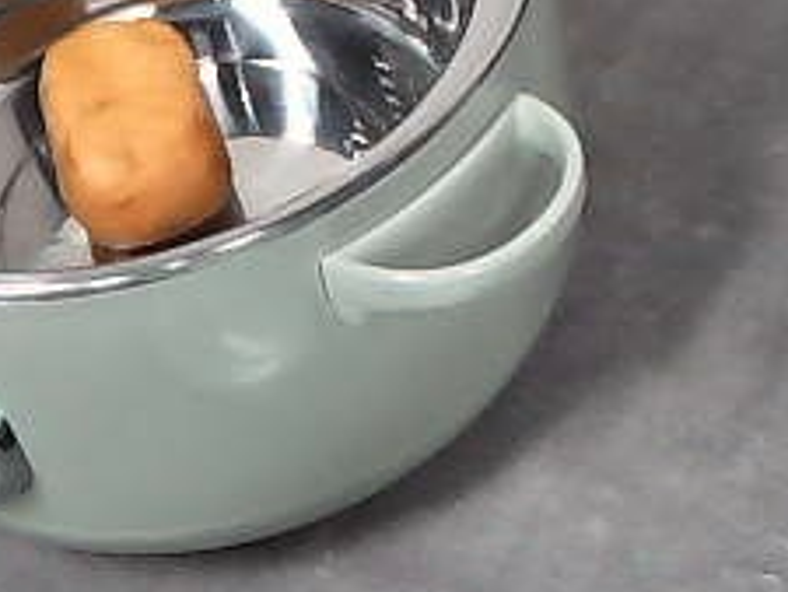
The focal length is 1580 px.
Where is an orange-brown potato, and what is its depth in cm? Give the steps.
Location: (145, 169)
Opposite edges: (52, 160), (203, 104)
Span in pixels = √((203 − 52)² + (160 − 104)²) = 161 px
True span ≈ 4.8 cm
Distance = focal length × true span ÷ span in pixels = 1580 × 4.8 ÷ 161 = 47.1 cm
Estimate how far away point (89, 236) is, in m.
0.482
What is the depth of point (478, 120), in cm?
39.0
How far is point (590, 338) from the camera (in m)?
0.497
